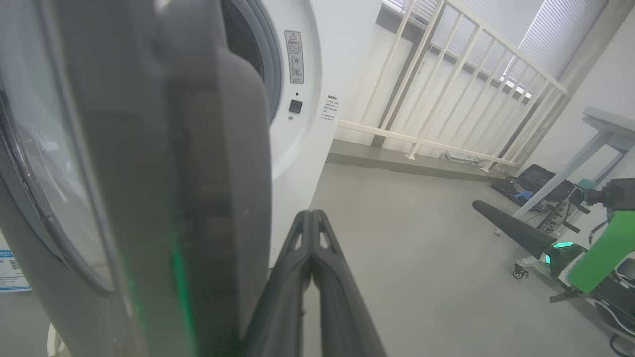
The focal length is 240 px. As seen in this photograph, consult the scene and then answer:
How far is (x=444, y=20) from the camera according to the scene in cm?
141.1

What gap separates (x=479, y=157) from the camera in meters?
2.17

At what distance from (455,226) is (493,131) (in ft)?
4.32

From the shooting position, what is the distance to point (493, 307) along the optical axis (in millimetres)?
861

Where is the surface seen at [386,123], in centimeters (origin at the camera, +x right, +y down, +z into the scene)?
(48.5, -47.5, 170.5)

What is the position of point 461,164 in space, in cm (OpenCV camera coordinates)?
(126.3, -23.3, 211.8)

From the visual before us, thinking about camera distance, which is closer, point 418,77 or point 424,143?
point 418,77

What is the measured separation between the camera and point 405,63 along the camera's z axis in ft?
4.97

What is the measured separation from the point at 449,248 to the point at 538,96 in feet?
6.48

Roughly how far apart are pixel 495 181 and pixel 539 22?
1.31 meters

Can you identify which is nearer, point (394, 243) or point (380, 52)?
point (394, 243)

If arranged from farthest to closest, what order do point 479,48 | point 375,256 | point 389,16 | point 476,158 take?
point 476,158 → point 479,48 → point 389,16 → point 375,256

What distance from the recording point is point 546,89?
203.8cm

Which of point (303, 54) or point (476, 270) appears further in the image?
point (476, 270)

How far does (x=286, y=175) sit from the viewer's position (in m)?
0.52

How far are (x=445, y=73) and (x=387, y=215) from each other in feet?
3.71

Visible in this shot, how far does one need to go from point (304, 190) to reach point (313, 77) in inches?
9.42

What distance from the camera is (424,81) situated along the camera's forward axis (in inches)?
63.53

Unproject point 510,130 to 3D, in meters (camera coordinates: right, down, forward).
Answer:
(1.759, -0.562, 2.172)

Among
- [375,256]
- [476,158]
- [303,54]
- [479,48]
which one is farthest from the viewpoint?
[476,158]

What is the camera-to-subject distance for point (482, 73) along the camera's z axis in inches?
67.19

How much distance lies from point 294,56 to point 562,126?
2.92 metres

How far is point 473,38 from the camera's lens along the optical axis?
1.51 metres
